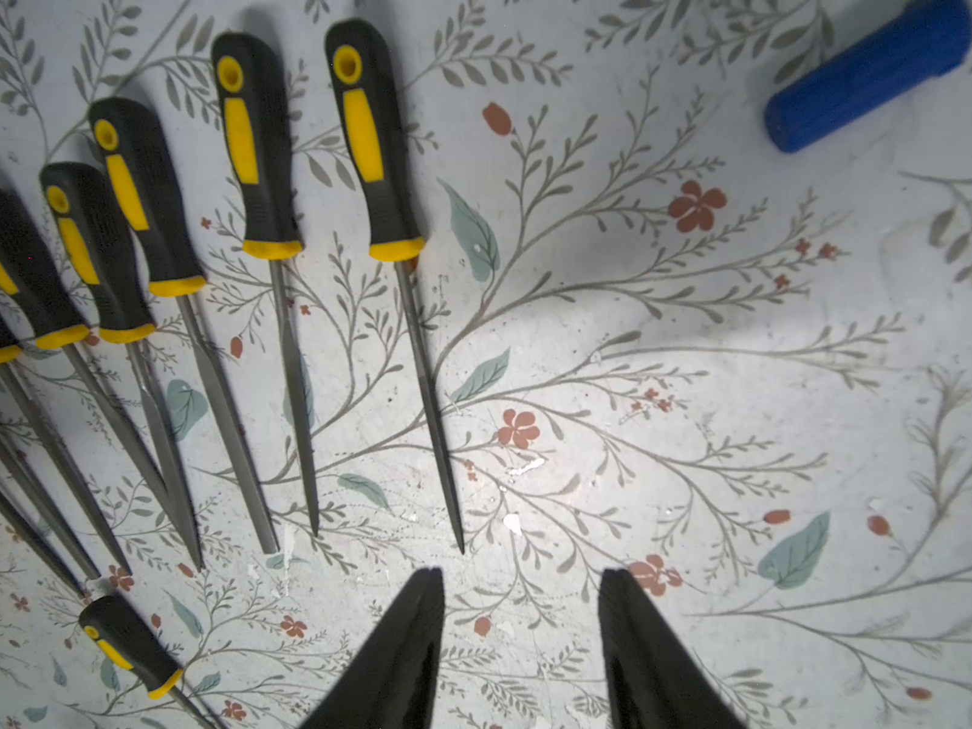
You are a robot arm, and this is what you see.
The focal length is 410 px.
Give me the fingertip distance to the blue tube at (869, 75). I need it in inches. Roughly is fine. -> 5
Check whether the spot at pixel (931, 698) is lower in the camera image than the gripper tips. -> yes
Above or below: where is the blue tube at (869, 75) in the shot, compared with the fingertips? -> above
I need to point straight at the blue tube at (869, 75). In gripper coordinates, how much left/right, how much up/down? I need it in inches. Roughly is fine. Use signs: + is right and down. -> [3, -4]
